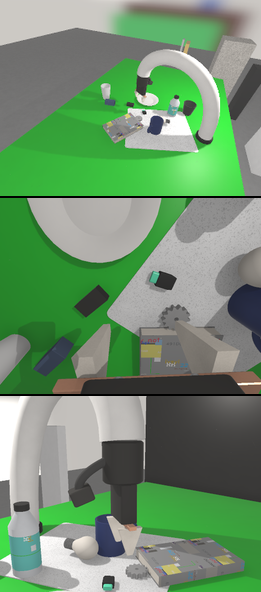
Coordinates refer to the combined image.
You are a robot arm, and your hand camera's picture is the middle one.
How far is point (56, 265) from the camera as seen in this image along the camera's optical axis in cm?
18.4

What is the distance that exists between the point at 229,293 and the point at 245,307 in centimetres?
3.1

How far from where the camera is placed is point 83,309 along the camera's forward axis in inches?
7.54

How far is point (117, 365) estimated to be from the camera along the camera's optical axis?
0.264 metres

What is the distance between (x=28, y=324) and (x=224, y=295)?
356 millimetres

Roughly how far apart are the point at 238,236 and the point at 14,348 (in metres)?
0.403

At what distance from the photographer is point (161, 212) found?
157 millimetres

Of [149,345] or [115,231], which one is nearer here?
[115,231]

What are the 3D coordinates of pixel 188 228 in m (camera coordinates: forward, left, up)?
(0.161, -0.079, 0.093)

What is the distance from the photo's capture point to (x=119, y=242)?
6.29 inches

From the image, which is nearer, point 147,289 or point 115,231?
point 115,231

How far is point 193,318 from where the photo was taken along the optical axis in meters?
0.215

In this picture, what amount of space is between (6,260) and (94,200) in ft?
0.550

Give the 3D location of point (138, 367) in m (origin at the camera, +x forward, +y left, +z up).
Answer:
(0.265, -0.017, -0.155)

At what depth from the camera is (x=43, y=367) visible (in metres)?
0.220

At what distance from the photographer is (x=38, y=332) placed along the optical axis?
23.3cm

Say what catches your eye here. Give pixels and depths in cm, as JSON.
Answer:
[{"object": "gear", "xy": [174, 314], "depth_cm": 20.0}, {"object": "plate", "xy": [95, 212], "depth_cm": 15.3}, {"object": "block", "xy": [92, 301], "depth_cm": 18.6}, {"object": "plug", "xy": [163, 280], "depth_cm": 17.6}]
